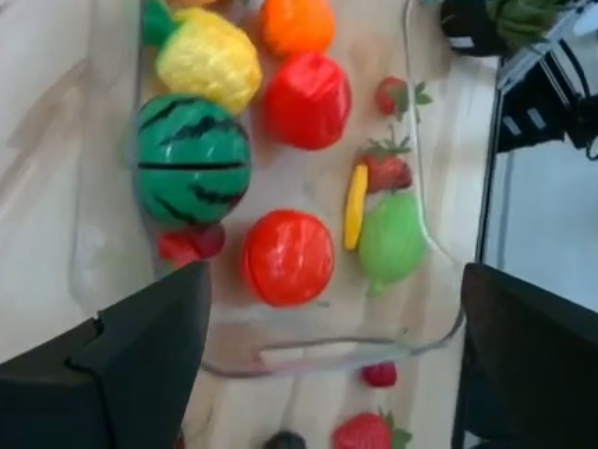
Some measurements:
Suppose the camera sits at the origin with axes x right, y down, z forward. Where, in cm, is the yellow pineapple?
[-4.6, -6.9, 22.5]
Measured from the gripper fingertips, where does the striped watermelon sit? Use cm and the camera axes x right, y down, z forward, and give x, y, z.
[-5.4, -4.1, 8.1]
